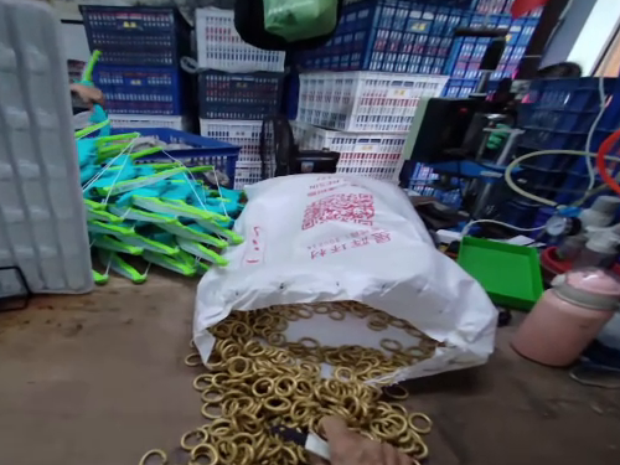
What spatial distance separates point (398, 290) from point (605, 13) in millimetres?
2796

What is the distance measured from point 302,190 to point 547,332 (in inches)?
22.09

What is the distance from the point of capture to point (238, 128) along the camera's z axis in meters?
2.850

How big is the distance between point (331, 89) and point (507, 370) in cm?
236.5

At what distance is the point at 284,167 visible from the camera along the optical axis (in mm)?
1448

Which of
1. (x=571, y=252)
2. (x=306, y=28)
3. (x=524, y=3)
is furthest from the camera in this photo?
(x=524, y=3)

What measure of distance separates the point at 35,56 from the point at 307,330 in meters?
0.616

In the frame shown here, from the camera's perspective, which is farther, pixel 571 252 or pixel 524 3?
pixel 524 3

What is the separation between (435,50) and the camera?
2.327 meters

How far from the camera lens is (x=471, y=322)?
0.544m

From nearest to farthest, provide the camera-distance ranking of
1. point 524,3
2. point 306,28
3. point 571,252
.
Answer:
point 571,252 < point 306,28 < point 524,3

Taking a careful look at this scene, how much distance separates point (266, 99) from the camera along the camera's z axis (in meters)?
2.717

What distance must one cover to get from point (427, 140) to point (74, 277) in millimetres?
834

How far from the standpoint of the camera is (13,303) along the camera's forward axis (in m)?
0.587

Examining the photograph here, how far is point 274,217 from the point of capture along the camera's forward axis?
0.812m

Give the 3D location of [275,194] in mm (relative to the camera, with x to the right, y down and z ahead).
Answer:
(-91, -117, 904)

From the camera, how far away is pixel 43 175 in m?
0.513

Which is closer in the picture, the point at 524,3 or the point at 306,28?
the point at 306,28

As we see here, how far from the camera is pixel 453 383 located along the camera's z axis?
55.2cm

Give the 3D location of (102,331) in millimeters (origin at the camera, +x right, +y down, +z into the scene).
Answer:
(-328, 206, 551)

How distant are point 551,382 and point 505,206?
0.803 meters

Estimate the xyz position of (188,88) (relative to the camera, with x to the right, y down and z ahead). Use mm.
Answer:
(-958, -1456, 2912)
